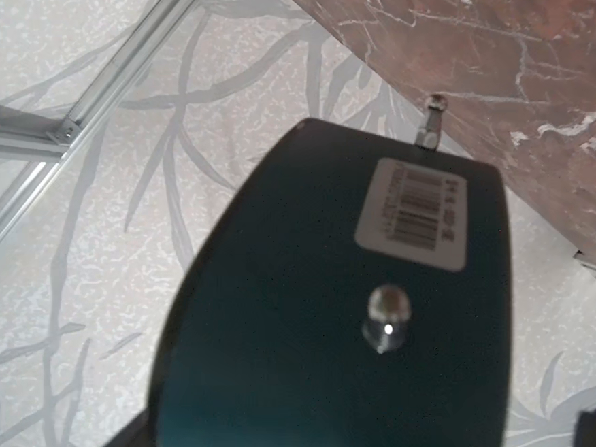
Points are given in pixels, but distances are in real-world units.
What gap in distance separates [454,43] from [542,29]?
0.115 m

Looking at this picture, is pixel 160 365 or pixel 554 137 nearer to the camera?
pixel 160 365

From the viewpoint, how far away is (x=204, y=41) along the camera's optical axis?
0.740m

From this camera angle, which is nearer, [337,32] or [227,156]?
[337,32]

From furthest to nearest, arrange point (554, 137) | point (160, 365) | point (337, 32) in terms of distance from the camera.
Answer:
1. point (337, 32)
2. point (554, 137)
3. point (160, 365)

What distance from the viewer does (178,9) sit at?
2.367 ft

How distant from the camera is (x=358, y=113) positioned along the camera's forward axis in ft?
2.348

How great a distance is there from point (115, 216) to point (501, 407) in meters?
0.784

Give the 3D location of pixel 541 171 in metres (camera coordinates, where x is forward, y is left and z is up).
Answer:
(0.448, -0.258, 0.051)

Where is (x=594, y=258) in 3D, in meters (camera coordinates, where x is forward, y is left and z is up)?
(0.584, -0.410, -0.046)

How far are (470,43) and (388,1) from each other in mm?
92

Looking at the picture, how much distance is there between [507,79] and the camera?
32.2 centimetres

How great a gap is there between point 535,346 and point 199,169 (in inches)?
23.51

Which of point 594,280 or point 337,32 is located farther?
point 594,280

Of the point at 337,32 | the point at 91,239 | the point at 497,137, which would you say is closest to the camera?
the point at 497,137

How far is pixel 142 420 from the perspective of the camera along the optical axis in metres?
0.097

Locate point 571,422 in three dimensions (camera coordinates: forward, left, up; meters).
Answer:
(0.710, -0.438, -0.295)

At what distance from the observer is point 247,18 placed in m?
0.727

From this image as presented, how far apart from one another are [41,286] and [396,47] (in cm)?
65.7

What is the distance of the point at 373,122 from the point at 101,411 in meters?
0.599

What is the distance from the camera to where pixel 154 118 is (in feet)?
2.500

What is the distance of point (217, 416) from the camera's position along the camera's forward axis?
73 mm

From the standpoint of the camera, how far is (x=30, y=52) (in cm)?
60.9
